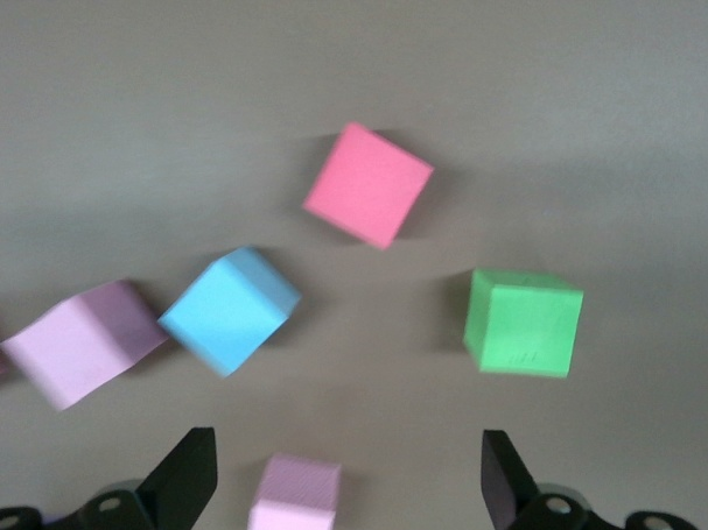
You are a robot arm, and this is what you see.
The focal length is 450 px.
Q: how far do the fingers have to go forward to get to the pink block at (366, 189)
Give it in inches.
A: 5.1
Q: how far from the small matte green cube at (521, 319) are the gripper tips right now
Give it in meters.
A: 0.180
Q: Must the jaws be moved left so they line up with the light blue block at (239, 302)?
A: Yes.
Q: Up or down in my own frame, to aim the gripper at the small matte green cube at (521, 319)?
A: up
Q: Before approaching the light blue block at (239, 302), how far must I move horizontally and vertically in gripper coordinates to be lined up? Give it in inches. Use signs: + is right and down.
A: (-3.2, -1.5)
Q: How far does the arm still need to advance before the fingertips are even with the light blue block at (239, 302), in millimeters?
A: 140
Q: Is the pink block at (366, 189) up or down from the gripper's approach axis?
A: up
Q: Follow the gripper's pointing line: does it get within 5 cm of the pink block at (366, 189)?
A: No.
